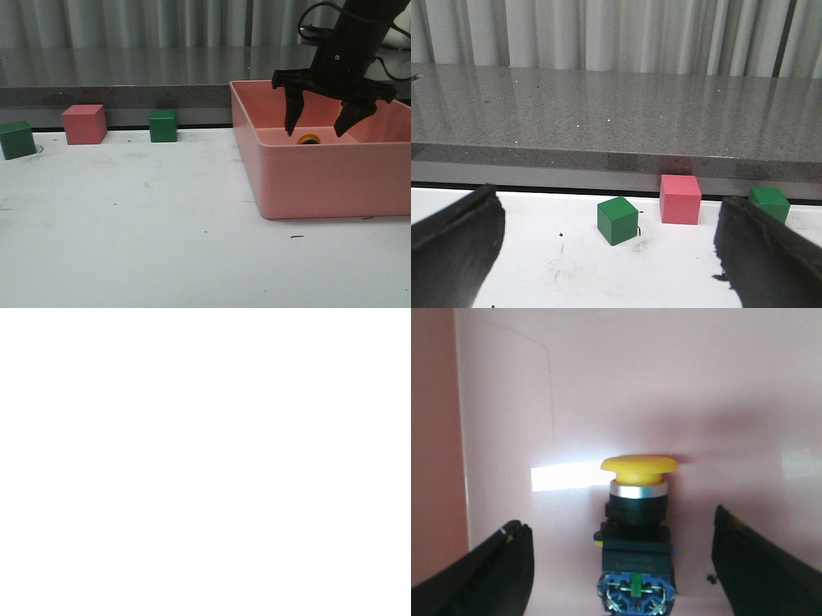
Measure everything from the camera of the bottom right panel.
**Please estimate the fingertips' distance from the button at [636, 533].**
1.5 inches.

